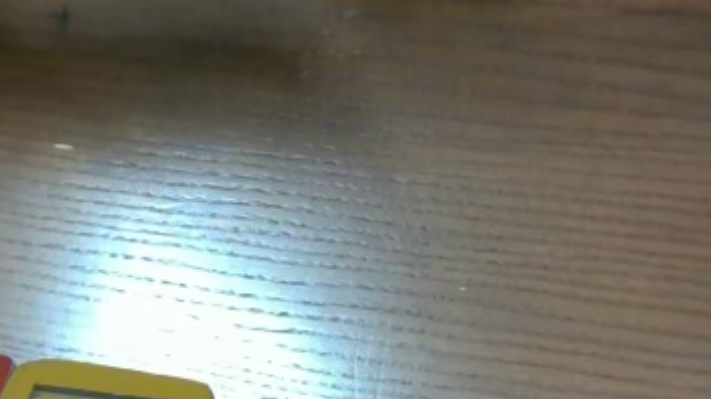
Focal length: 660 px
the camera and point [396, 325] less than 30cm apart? yes
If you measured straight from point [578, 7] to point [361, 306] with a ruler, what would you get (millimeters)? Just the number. 94
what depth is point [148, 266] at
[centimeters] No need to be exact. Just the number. 18
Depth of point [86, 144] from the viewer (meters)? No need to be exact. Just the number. 0.17
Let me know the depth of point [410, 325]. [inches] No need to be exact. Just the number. 7
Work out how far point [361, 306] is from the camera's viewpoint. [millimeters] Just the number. 188
